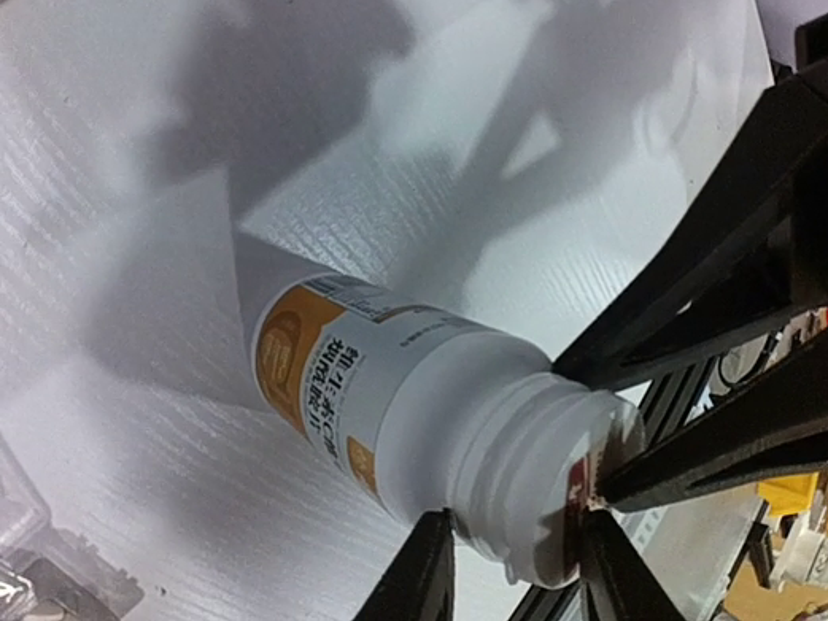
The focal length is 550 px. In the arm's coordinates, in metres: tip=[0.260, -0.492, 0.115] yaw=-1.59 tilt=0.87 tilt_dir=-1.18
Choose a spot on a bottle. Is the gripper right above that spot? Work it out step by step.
Bottle: pixel (442, 412)
Going straight down, the gripper lands at: (509, 532)
Error right in the picture ≈ -0.004 m
Error up in the picture ≈ 0.024 m
Picture right, in the arm's axes = (cos(yaw), sin(yaw)) = (cos(-1.59), sin(-1.59)) = (-0.019, -1.000)
Picture up, in the arm's axes = (-sin(yaw), cos(yaw)) = (1.000, -0.019)
Move = error right · picture right + error up · picture up = -0.004 · (-0.019, -1.000) + 0.024 · (1.000, -0.019) = (0.024, 0.004) m
Goal = tip + move = (0.260, -0.492) + (0.024, 0.004) = (0.284, -0.488) m
Length of the move = √(0.024² + 0.004²) = 0.024 m
Lined up (within 0.02 m)? 0.024 ≥ 0.02, so no
